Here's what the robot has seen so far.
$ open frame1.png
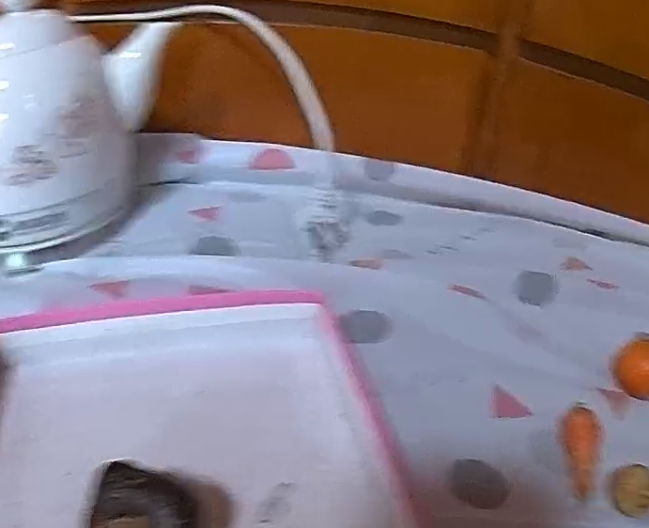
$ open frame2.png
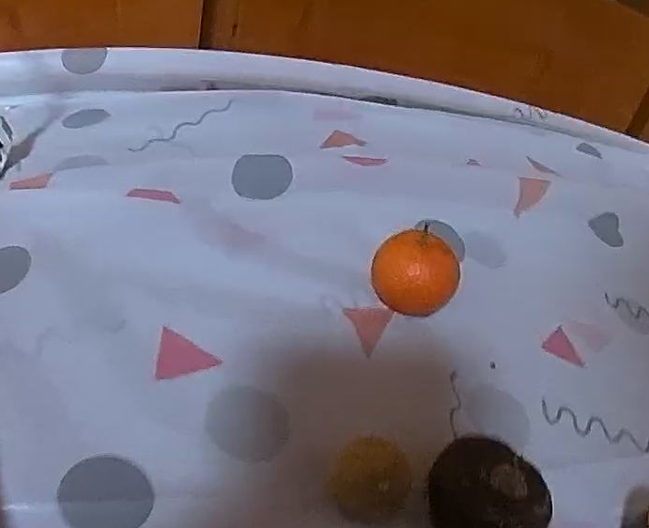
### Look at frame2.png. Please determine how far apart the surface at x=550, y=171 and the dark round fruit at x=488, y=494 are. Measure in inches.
~12.4 inches

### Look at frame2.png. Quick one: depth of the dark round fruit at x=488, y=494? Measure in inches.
~6.7 inches

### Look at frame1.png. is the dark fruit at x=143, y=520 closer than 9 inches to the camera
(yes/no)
Yes

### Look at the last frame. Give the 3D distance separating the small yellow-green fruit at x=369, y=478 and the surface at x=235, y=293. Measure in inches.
~4.2 inches

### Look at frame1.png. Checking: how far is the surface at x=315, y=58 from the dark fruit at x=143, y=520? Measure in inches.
~15.6 inches

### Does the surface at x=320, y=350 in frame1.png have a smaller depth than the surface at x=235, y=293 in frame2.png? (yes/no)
No

